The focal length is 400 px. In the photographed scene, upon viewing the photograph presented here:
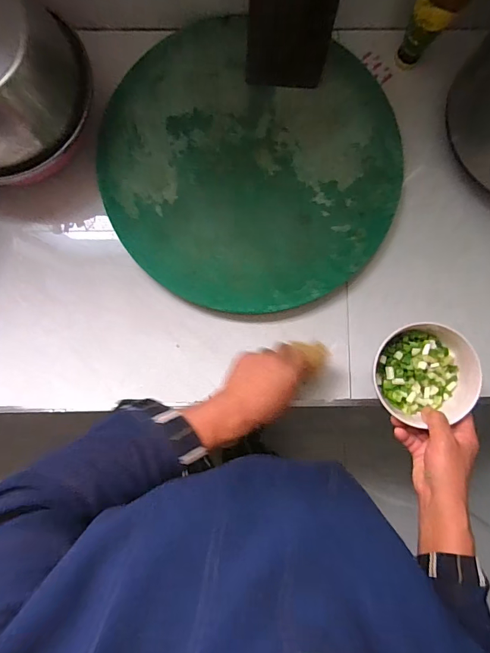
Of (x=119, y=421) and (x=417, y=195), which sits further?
(x=417, y=195)

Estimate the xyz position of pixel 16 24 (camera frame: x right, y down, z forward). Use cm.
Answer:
(-26.4, -35.0, 46.1)

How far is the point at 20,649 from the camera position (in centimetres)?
17.8

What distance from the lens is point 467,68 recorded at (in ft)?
1.870

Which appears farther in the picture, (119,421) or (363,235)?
(363,235)

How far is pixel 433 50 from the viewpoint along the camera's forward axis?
24.62 inches

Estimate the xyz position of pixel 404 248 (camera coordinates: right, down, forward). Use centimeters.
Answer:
(24.9, -12.1, 62.1)

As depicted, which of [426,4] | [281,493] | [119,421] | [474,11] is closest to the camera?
[281,493]

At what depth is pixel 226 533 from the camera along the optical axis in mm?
269

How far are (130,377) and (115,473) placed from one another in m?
0.259

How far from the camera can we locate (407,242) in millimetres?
621

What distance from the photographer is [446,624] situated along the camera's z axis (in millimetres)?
261

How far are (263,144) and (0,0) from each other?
344mm

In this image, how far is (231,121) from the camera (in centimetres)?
59.1

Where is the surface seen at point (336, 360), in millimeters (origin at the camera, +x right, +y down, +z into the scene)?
(142, 52, 619)

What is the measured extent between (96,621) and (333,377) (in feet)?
1.562

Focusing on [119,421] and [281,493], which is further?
[119,421]

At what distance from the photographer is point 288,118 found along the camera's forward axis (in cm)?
59.1

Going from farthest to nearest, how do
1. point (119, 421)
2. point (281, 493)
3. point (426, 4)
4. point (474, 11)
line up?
1. point (474, 11)
2. point (426, 4)
3. point (119, 421)
4. point (281, 493)

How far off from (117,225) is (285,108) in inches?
11.96

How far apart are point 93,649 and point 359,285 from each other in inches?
21.45

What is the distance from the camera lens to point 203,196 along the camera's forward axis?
1.940ft

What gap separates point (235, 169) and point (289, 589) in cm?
52.6
